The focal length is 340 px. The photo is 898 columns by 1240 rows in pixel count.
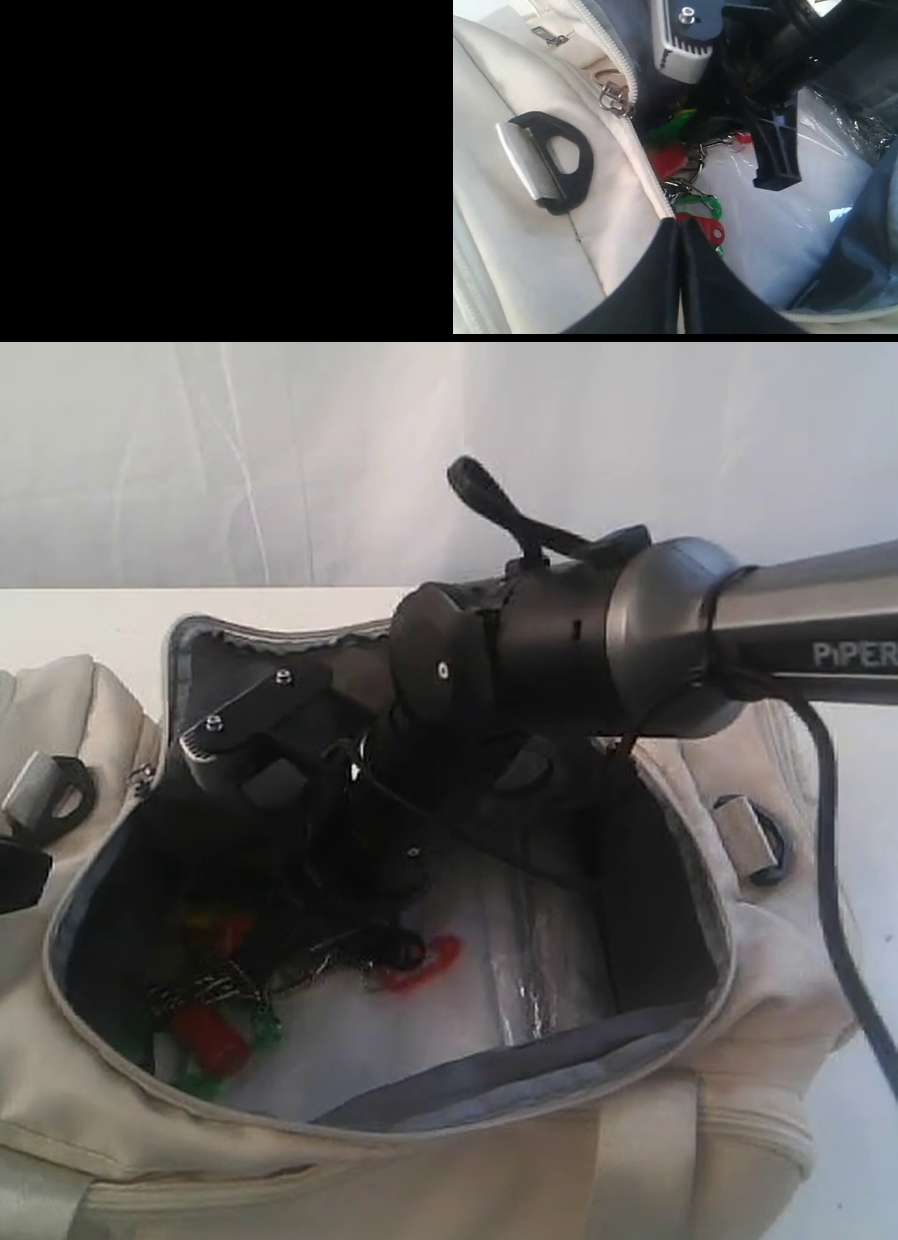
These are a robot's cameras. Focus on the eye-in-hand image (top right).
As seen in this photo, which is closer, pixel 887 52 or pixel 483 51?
pixel 483 51

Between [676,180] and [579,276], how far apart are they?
4.99 inches

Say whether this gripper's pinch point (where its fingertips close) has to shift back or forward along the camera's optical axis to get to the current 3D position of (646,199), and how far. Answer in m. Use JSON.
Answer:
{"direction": "forward", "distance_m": 0.048}

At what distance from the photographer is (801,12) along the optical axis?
0.14 meters

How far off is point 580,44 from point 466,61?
0.15 meters

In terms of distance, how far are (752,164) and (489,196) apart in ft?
0.66

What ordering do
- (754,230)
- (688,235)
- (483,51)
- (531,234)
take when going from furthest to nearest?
(754,230), (483,51), (531,234), (688,235)

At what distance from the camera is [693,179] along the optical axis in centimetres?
26.6

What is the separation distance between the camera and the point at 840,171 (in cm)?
29.3

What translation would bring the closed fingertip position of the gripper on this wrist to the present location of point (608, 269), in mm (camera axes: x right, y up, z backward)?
(-31, -20, -31)

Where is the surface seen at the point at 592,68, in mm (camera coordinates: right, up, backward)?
(-74, 76, -313)

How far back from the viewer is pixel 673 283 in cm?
7.8

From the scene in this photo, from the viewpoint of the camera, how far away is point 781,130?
0.17 metres

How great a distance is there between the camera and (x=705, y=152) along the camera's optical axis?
0.28 metres

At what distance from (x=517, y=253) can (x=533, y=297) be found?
0.02 m

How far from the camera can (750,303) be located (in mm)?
69

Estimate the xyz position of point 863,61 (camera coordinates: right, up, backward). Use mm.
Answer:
(169, 80, -309)

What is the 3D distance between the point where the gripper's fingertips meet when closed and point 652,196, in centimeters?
4.7

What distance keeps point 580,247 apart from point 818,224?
19.0cm

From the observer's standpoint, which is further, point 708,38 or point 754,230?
point 754,230

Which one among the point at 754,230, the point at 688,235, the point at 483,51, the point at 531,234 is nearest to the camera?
the point at 688,235

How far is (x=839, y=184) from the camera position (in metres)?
0.29

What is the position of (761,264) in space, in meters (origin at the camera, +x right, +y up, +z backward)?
(0.063, -0.082, -0.250)

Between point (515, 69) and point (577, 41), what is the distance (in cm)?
14.7

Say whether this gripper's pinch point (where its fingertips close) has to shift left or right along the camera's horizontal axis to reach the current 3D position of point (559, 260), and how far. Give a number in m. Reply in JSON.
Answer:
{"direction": "left", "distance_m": 0.050}

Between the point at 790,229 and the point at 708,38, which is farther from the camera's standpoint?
the point at 790,229

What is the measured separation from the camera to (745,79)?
0.563ft
